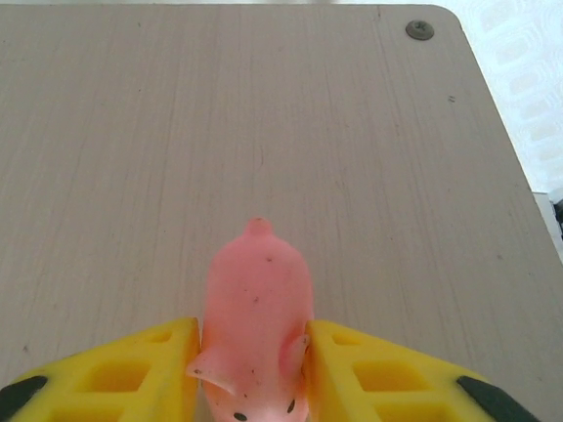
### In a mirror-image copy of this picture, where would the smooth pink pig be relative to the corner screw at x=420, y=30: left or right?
Right.

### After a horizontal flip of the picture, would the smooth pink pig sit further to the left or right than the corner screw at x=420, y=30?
Right.

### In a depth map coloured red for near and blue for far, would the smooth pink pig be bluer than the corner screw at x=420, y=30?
No.

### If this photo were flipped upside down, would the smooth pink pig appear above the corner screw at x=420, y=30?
Yes.

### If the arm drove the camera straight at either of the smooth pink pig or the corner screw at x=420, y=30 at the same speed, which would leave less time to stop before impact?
The smooth pink pig.

